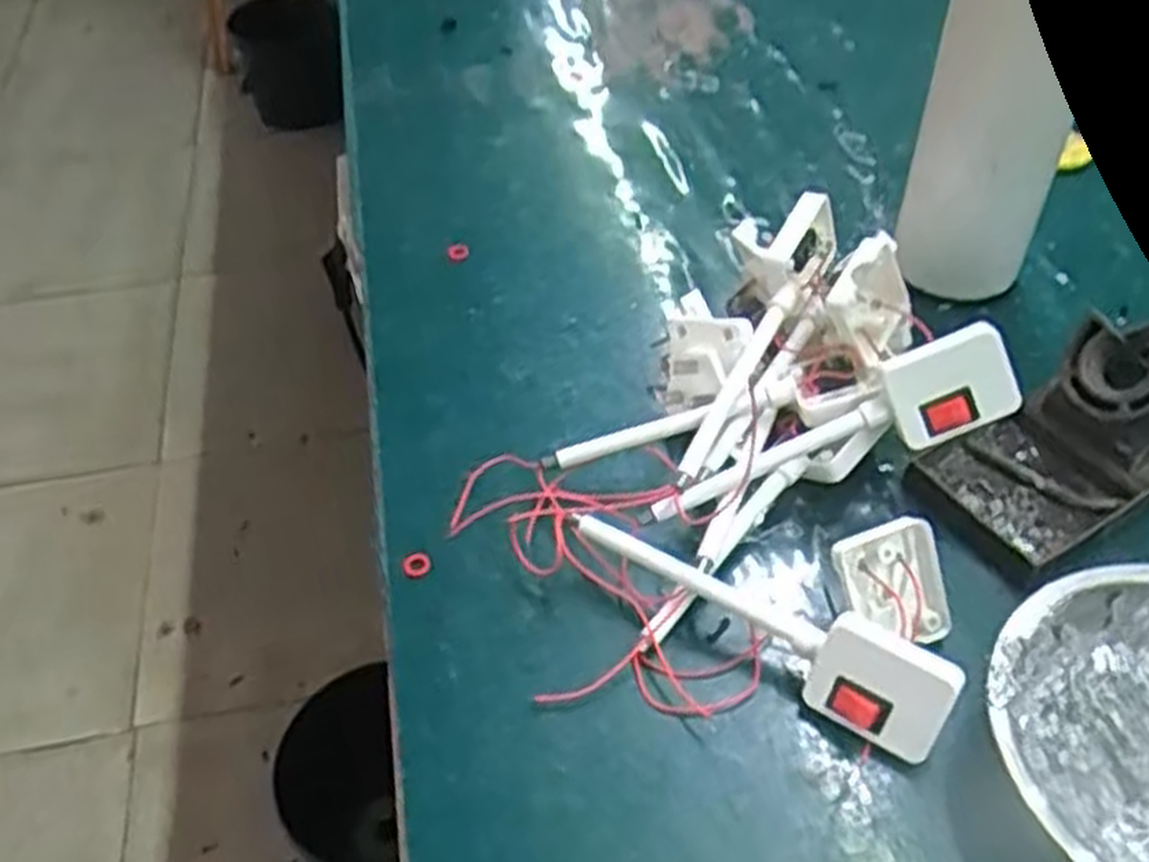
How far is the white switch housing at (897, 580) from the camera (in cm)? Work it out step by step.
Edge pixels: (888, 522), (928, 645)
True size ≈ 4.9 cm
Size in the image = √((928 − 888)² + (645 − 522)²) = 129 px
Focal length ≈ 1050 px
Depth = focal length × true size / size in the image = 1050 × 4.9 / 129 = 39.9 cm
